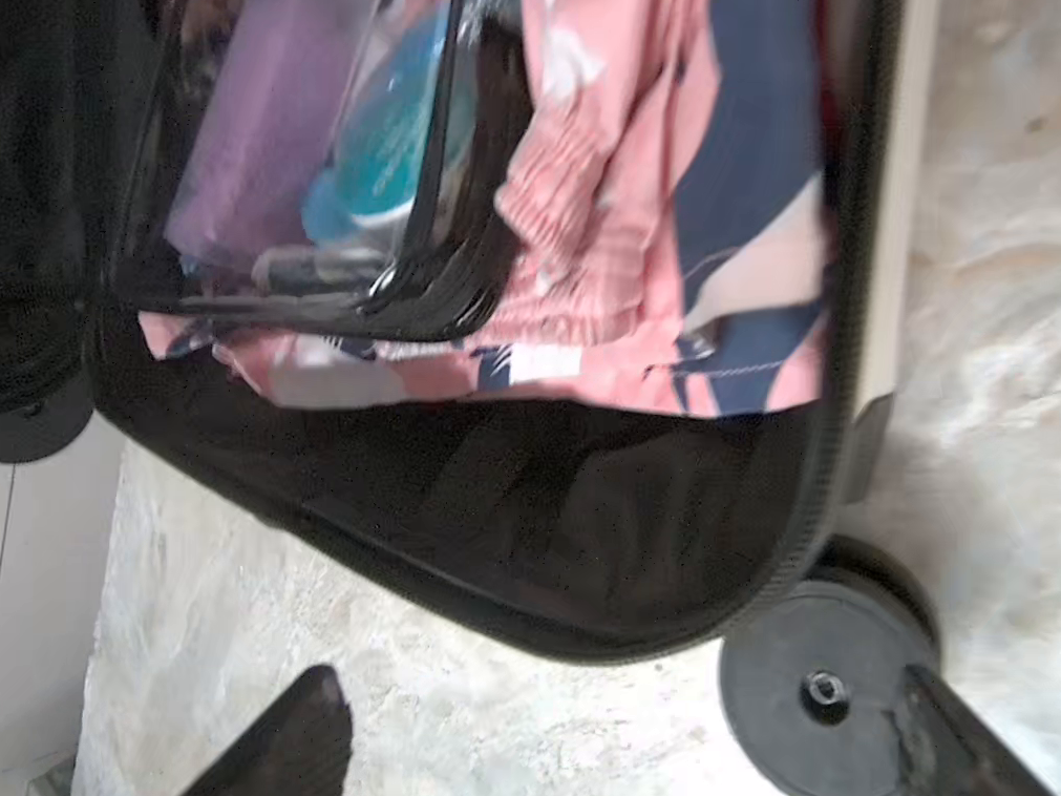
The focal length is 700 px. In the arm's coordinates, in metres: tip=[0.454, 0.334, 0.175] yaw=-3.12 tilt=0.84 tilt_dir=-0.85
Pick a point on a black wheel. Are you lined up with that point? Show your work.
Black wheel: pixel (815, 660)
Spot straight below the gripper: (878, 534)
Error right in the image ≈ -0.011 m
Error up in the image ≈ -0.028 m
Image right, in the arm's axes = (cos(yaw), sin(yaw)) = (cos(-3.12), sin(-3.12)) = (-1.000, -0.022)
Image up, in the arm's axes = (-sin(yaw), cos(yaw)) = (0.022, -1.000)
Move = error right × image right + error up × image up = -0.011 × (-1.000, -0.022) + (-0.028) × (0.022, -1.000) = (0.010, 0.028) m
New position = tip + move = (0.454, 0.334) + (0.010, 0.028) = (0.464, 0.362) m
Distance to move = √(0.010² + 0.028²) = 0.030 m
Lined up (within 0.02 m)? 0.030 ≥ 0.02, so no
